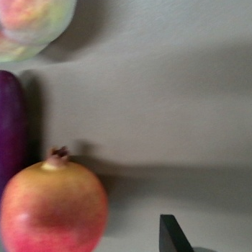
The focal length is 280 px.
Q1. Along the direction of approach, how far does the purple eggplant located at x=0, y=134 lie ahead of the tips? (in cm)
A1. I'd say 4.0 cm.

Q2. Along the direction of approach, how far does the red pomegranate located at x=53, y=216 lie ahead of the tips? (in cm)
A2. I'd say 0.6 cm.

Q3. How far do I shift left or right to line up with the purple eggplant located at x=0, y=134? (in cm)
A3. Maybe 5.8 cm to the left.

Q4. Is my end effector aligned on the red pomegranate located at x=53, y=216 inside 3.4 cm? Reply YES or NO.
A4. YES

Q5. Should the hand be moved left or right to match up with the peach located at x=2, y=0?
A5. Going by the photo, left.

